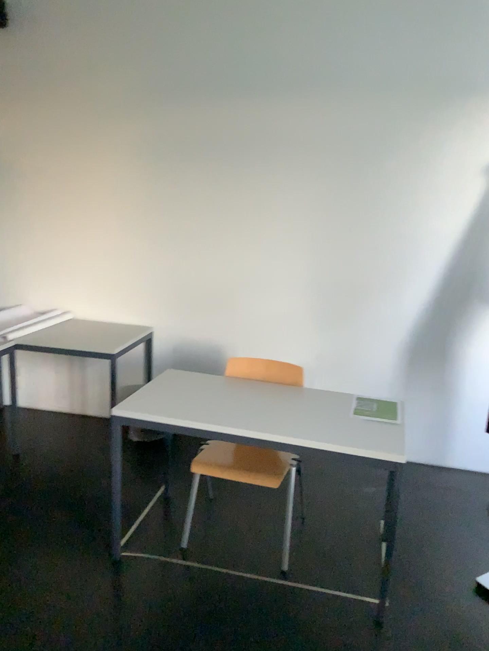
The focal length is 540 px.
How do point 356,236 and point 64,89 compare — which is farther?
point 64,89

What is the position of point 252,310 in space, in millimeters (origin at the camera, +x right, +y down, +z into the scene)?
(57, -53, 3545)

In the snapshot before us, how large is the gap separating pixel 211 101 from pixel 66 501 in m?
2.46

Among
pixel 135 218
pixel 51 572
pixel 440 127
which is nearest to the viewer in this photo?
pixel 51 572

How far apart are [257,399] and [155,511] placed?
34.1 inches

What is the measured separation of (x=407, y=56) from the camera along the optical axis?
3.04 meters

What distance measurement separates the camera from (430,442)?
136 inches

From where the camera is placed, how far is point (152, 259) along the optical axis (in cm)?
362

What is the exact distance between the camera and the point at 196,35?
10.7 feet

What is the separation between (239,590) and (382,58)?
285 centimetres

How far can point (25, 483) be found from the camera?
119 inches

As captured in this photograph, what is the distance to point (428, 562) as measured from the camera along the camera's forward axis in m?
2.53

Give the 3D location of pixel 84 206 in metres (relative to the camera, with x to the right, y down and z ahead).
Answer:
(-1.08, -0.76, 3.65)

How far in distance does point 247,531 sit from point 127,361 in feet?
5.00

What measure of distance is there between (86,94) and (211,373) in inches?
78.5

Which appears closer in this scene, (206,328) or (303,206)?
(303,206)

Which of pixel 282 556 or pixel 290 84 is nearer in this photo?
pixel 282 556

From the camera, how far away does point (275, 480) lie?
235 cm

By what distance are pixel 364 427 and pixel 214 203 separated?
1836mm

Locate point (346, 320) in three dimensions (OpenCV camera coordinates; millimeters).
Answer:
(650, 13, 3422)

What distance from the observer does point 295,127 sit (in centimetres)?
325

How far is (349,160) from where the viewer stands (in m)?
3.22

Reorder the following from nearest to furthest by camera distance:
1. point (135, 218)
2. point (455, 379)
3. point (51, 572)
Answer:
point (51, 572), point (455, 379), point (135, 218)
